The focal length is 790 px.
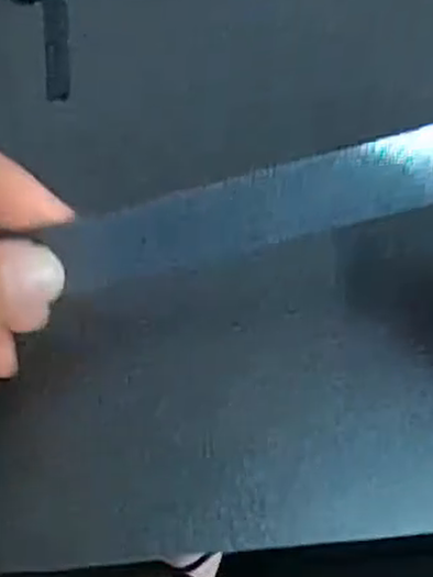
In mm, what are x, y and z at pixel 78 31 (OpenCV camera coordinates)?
(-53, -94, 316)

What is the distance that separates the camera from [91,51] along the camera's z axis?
317 mm

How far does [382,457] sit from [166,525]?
0.091m

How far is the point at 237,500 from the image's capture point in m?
0.322

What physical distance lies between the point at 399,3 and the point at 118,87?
10.9cm

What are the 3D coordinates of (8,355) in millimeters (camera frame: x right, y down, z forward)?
(-63, 20, 234)

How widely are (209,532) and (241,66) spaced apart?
183mm

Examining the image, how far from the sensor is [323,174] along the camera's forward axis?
222 millimetres

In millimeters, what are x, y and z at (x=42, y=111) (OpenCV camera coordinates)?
(-66, -65, 308)

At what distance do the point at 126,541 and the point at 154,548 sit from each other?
12mm

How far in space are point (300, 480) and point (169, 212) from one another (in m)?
0.149

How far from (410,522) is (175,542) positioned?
0.305ft

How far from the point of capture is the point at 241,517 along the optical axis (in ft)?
1.055

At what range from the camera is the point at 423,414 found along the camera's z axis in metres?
0.313

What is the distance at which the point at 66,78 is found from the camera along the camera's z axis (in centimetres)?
31.4

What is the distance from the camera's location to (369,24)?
0.334 m

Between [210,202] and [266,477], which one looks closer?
[210,202]

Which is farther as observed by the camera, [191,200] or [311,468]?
[311,468]

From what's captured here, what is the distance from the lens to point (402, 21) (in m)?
0.334

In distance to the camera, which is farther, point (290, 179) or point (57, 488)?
point (57, 488)

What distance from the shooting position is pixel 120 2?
0.320m
